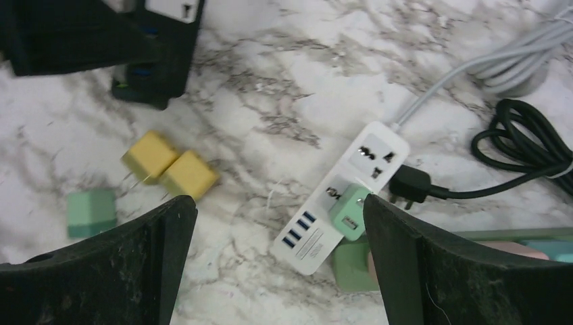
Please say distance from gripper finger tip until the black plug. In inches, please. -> 6.6 inches.
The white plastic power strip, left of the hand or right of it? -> Right.
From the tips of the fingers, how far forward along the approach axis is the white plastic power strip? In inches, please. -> 3.7 inches.
